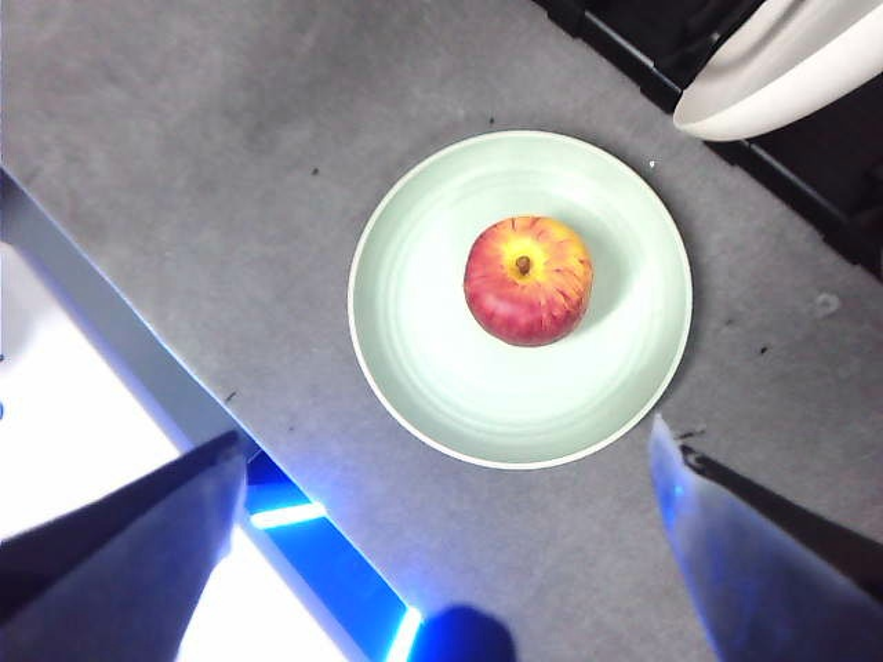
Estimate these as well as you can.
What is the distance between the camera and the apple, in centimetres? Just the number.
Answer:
32.2
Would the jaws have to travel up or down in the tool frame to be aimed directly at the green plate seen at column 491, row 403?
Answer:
down
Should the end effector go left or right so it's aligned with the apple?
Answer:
right
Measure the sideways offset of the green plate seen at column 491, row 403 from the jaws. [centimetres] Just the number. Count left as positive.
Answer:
-2.5
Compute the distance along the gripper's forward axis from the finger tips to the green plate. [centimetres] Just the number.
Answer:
22.2
